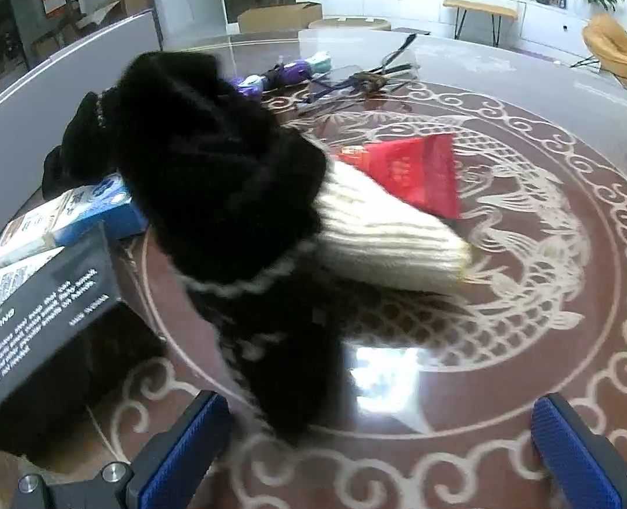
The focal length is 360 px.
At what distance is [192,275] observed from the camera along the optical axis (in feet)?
0.218

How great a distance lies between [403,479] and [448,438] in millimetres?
17

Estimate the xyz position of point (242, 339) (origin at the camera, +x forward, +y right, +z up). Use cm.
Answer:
(7.3, -1.5, -1.7)

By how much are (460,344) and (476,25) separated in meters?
2.719

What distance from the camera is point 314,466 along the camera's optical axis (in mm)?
85

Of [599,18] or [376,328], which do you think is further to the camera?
[599,18]

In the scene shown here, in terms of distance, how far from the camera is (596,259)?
11.5 centimetres

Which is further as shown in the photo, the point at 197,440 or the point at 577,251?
the point at 577,251

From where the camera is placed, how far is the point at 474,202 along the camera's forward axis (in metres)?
0.144

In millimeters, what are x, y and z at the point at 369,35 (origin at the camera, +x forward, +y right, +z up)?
(375, 54, 266)

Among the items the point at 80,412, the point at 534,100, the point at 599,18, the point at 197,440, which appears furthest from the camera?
the point at 599,18

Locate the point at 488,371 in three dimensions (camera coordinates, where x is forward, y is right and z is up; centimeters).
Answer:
(9.4, 5.1, -3.4)

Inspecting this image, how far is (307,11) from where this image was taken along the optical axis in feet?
7.693

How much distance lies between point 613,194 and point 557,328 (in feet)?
0.349

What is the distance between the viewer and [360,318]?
113mm

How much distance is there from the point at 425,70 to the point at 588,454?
0.959 feet

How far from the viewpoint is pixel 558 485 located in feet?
0.216

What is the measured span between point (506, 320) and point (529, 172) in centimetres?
9.6

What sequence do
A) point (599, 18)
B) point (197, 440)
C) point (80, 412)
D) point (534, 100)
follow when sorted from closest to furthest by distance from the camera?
point (197, 440), point (80, 412), point (534, 100), point (599, 18)

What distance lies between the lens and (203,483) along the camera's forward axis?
85 millimetres

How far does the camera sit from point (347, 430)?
0.296ft

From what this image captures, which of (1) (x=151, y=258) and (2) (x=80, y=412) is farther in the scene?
(1) (x=151, y=258)

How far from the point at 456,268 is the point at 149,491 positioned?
0.330 feet
